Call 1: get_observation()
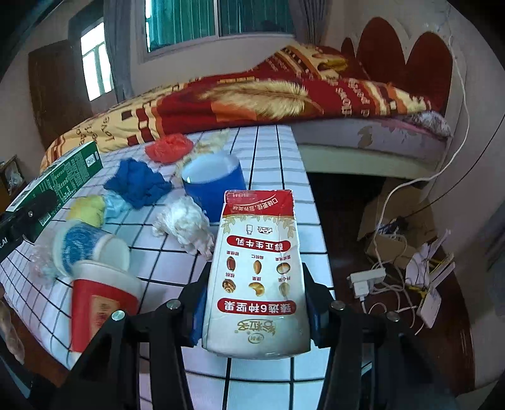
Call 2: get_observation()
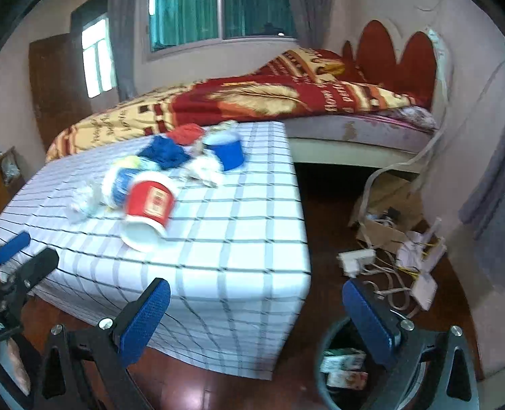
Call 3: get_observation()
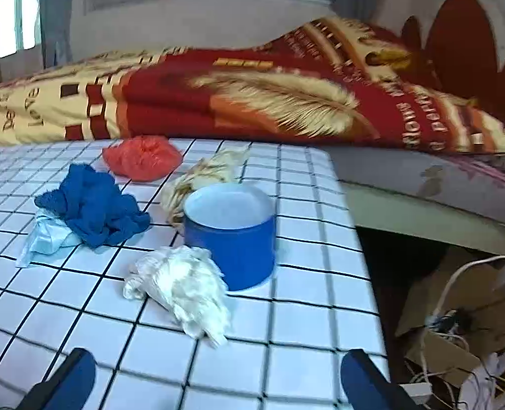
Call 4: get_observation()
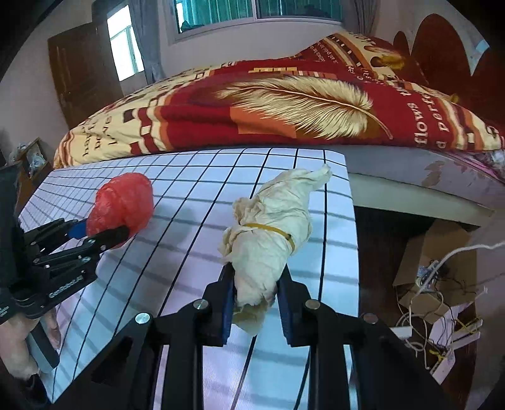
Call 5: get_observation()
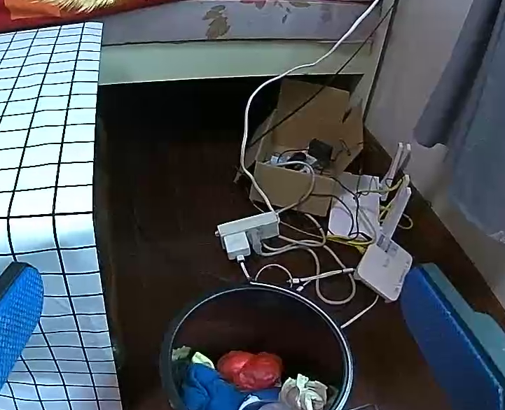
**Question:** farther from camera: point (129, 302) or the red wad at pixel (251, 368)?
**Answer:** Point (129, 302) sits farther back.

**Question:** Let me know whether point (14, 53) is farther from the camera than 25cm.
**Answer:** Yes.

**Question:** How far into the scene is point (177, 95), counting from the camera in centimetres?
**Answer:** The depth is 140.2cm.

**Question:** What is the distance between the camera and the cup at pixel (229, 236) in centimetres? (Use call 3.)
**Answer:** That's 20.1cm.

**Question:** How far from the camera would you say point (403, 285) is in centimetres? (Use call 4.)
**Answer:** That's 46.6cm.

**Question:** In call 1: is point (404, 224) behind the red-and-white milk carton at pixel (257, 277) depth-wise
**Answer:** Yes.

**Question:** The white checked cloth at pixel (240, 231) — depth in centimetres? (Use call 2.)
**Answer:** Maybe 23.5cm.

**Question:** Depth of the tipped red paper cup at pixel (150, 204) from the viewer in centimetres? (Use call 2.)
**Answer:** I'd say 21.1cm.

